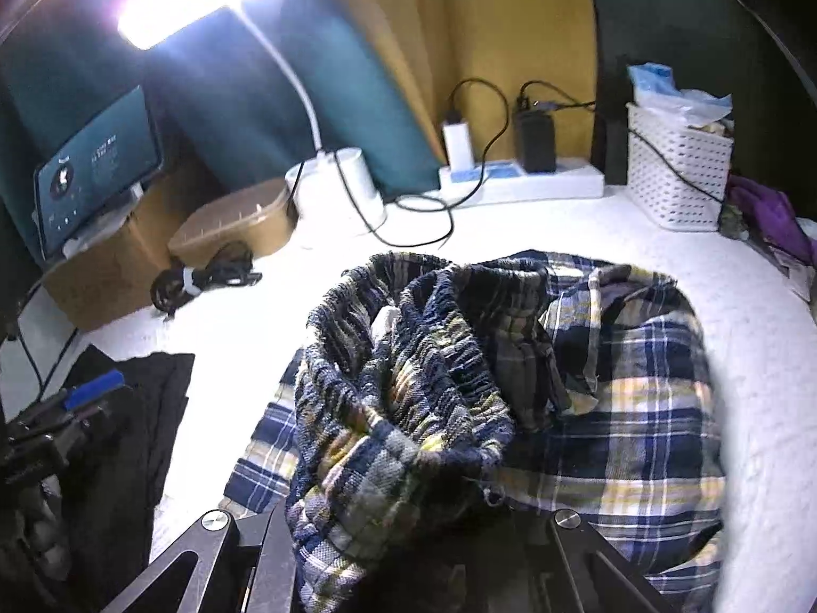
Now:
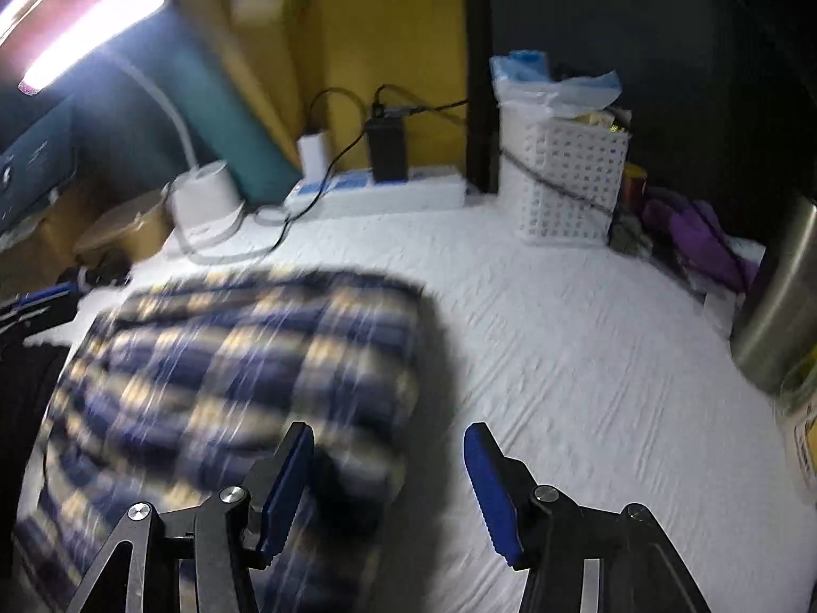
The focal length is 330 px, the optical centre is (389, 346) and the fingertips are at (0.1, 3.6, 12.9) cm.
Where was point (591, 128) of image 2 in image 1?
[711, 135]
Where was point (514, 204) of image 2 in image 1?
[652, 196]
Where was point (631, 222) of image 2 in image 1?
[735, 210]
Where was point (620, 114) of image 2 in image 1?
[727, 123]
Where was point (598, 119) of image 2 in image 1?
[715, 128]
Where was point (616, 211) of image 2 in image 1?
[723, 202]
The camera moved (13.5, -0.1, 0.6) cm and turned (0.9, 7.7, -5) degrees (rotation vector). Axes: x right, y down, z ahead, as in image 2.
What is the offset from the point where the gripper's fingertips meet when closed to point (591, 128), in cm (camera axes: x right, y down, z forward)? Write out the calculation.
Same point in image 1: (711, 135)
Lens distortion: too large to triangulate
Depth by eye ≈ 16.5 cm
Right of the camera ≈ 14.6 cm
Down from the camera ≈ -15.7 cm
Offset = (right, down, depth) - fingertips = (14.6, -15.7, 16.5) - (0.1, 3.6, 12.9) = (14.5, -19.3, 3.6) cm
Between the fingers? no
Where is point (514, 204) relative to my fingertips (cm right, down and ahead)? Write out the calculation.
Same point in image 1: (652, 196)
Lens distortion: too large to triangulate
Depth by eye ≈ 25.4 cm
Right of the camera ≈ 10.9 cm
Down from the camera ≈ -12.4 cm
Offset = (right, down, depth) - fingertips = (10.9, -12.4, 25.4) - (0.1, 3.6, 12.9) = (10.8, -16.0, 12.5) cm
Between the fingers? no
